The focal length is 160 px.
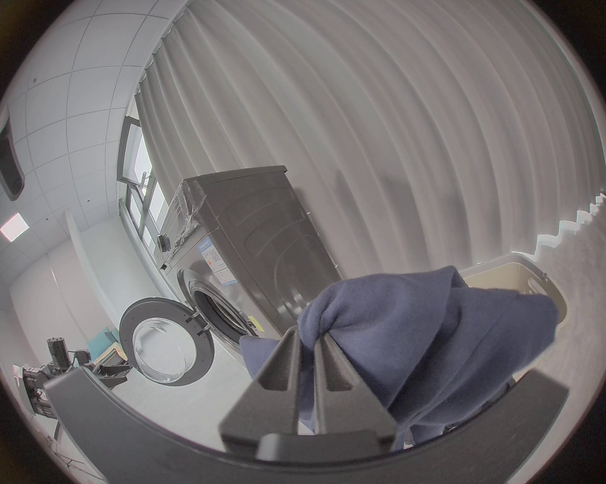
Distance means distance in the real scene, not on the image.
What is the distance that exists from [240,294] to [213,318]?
0.446m

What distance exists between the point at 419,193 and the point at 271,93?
2.819 feet

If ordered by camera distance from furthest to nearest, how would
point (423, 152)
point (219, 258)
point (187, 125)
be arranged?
1. point (187, 125)
2. point (423, 152)
3. point (219, 258)

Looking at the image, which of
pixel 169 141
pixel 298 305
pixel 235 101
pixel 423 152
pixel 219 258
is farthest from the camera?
pixel 169 141

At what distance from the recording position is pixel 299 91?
546 mm

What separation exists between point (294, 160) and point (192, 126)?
834 millimetres

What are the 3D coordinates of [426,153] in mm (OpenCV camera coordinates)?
(505, -365, 519)

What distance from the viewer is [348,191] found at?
683 mm

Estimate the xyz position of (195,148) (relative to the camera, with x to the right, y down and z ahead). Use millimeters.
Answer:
(-730, -636, 889)

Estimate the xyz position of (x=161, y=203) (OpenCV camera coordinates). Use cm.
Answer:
(-214.3, -58.5, 194.2)

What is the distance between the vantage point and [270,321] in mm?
348

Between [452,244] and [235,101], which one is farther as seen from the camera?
[235,101]

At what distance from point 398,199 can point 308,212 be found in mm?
418

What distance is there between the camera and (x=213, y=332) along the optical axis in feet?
2.151

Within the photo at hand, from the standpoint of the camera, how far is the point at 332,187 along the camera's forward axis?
0.769m

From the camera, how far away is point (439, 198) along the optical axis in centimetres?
56.9

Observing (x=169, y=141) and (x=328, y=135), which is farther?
(x=169, y=141)

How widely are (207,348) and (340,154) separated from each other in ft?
3.440

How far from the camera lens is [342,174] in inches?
25.50

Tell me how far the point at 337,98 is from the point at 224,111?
61.2cm

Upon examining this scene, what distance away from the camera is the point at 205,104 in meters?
0.732

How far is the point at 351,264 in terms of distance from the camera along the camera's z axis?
85.5cm

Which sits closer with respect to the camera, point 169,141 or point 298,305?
point 298,305
